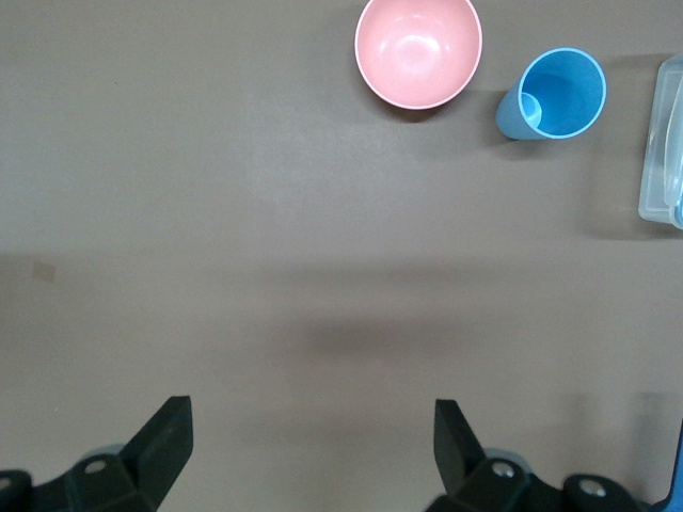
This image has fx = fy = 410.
Input: Looking at this photo, what's the depth of point (116, 323)? Roughly is fine.
Output: Approx. 546mm.
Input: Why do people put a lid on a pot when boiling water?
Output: The lid traps heat, so the water boils faster.
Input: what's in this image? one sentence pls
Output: A pink bowl, a blue cup and part of a clear plastic container sit on a plain grayish surface, with black gripper parts along the bottom edge.
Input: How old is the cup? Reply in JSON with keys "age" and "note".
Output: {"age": null, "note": "can't tell the cup's age from a photo"}
Input: Let me know whether the pink bowl seen at (417, 51) is farther from the camera than 200mm. (yes/no)
Output: Yes.
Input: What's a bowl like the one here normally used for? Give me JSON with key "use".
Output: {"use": "holding or serving food"}
Input: In this picture, how far from the camera is point (213, 291)? Roughly is fine.
Output: Approx. 537mm.
Input: Tell me which of the cup seen at (557, 96) and point (434, 309) sits nearer to the lens.
Output: The cup seen at (557, 96).
